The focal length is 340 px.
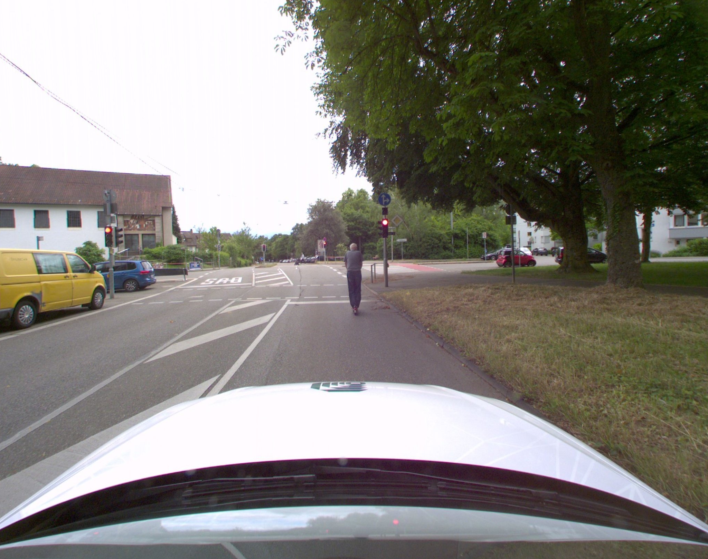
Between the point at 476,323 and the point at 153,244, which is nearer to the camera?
the point at 476,323

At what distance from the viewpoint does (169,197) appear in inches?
1846

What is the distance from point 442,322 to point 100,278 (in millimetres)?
11146

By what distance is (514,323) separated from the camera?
574 cm

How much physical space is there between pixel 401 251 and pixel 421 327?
133ft

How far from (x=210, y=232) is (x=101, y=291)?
71.5 meters

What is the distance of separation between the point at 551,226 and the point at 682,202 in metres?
4.87

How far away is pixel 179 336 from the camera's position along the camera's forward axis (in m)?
6.60

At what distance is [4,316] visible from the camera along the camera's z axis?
23.5 feet

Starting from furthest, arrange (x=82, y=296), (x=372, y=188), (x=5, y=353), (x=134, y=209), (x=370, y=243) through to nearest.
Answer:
1. (x=370, y=243)
2. (x=134, y=209)
3. (x=372, y=188)
4. (x=82, y=296)
5. (x=5, y=353)

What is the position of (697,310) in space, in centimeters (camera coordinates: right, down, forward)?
(544, 47, 572)

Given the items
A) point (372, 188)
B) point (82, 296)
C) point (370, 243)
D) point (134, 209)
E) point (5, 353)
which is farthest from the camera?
point (370, 243)

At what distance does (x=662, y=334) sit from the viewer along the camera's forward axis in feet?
14.8

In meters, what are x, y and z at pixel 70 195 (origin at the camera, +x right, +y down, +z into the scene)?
(-37.02, -10.72, 40.90)

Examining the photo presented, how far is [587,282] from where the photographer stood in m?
12.5

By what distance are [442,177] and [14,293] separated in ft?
48.2

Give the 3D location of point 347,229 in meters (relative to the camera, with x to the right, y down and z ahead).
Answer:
(-1.30, -9.72, 64.52)

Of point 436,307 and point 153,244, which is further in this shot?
point 153,244

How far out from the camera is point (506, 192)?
15987 millimetres

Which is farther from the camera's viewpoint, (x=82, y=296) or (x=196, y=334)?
(x=82, y=296)

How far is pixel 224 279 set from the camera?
73.4ft

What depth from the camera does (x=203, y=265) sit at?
146 ft

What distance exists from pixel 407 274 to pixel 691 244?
3130cm
